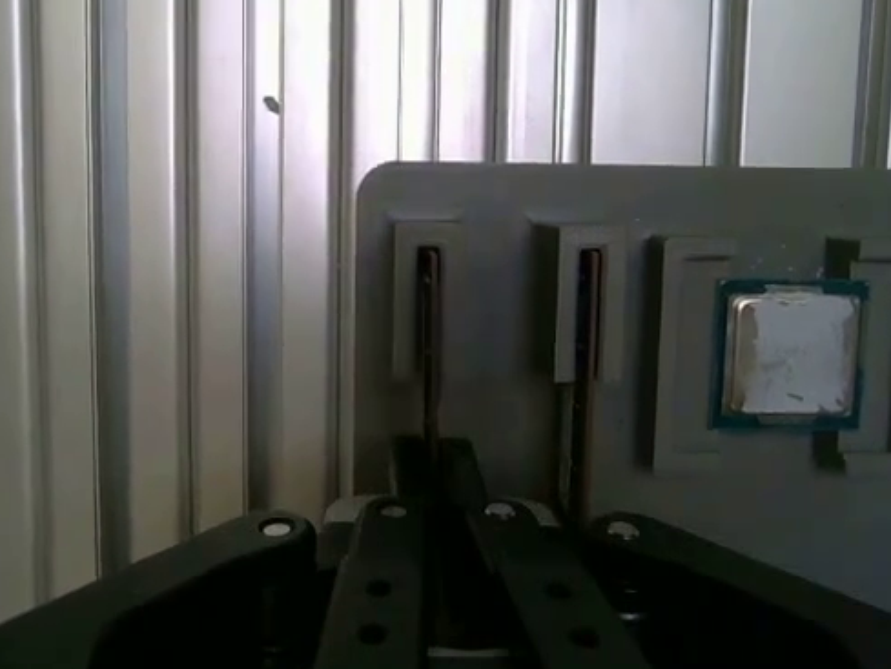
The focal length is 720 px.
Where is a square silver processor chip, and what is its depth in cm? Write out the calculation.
Position in the image: (791, 336)
Edges: (787, 421), (794, 286)
Size in the image = √((794 − 787)² + (421 − 286)²) = 135 px
Actual size ≈ 3.2 cm
Depth = focal length × actual size ÷ size in the image = 720 × 3.2 ÷ 135 = 17.1 cm
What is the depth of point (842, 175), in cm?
17.6
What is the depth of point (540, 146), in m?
0.18
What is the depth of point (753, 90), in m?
0.18
